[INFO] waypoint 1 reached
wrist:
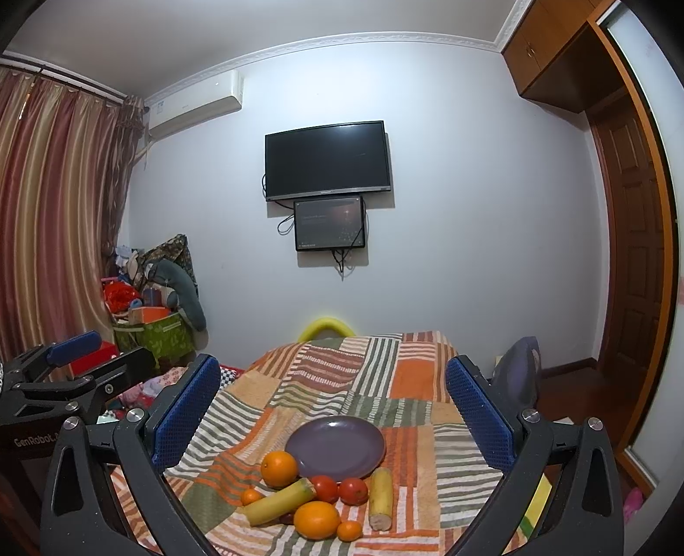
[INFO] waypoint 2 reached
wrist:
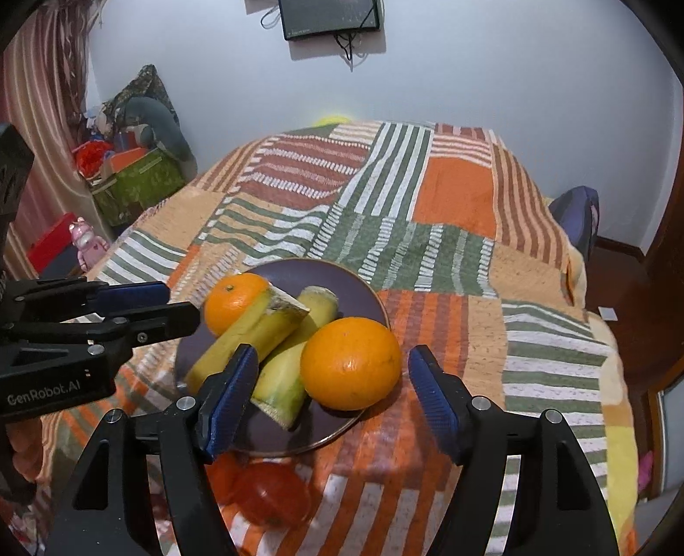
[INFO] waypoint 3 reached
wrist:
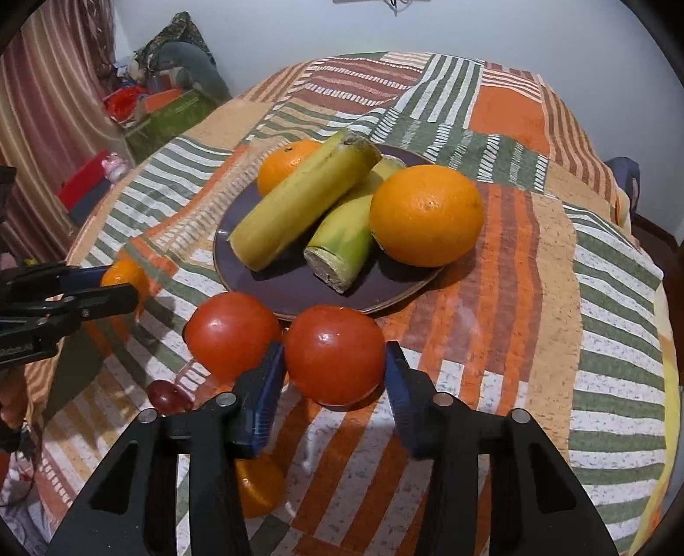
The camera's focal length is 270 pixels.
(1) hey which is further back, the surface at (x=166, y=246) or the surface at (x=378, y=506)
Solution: surface at (x=166, y=246)
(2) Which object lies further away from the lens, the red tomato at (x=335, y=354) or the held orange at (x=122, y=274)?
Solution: held orange
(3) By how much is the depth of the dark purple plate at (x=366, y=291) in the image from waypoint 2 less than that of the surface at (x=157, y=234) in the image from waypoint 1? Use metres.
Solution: 1.45
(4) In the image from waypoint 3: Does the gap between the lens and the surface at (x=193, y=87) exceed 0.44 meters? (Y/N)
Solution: Y.
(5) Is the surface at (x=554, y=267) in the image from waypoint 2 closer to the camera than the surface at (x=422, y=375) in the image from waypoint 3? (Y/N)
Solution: N.
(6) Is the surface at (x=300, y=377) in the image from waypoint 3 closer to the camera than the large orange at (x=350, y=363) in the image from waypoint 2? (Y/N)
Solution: Y.
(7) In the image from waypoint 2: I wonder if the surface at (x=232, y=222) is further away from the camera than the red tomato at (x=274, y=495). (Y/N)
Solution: Y.
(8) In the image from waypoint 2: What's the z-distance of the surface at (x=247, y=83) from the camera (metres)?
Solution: 0.98
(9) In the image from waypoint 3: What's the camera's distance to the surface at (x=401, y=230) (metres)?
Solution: 0.13
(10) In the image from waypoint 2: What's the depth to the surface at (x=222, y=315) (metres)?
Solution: 0.20
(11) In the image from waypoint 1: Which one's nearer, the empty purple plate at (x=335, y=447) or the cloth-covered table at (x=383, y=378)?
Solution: empty purple plate
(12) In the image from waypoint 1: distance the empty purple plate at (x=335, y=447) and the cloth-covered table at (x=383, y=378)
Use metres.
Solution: 0.29
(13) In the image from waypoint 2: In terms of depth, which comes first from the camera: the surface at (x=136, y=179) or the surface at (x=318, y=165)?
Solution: surface at (x=318, y=165)
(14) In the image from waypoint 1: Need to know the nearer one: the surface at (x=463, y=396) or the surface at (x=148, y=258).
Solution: surface at (x=463, y=396)
